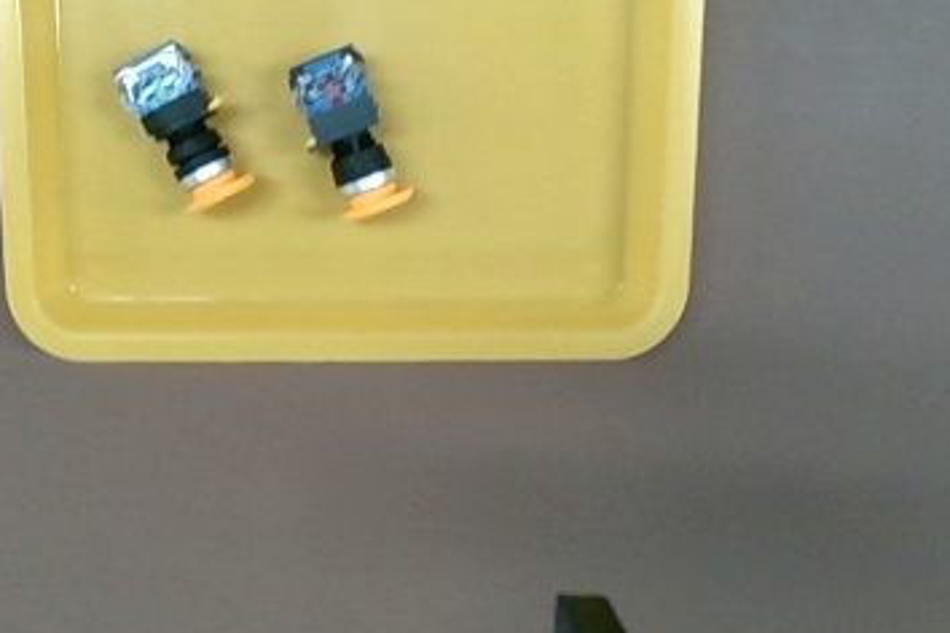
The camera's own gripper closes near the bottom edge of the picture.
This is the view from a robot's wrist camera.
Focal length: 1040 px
(1) The yellow tray at <347, 333> sideways from the fingers: how far? Use a full sentence.
Solution: Lining my fingers up with the yellow tray at <347, 333> takes a sideways move of 2.3 centimetres to the right.
(2) How much reach is still needed along the approach axis to get level with the yellow tray at <347, 333>? Use a full sentence.
Solution: Measured along the approach axis, the fingertips are short of the yellow tray at <347, 333> by 34.8 centimetres.
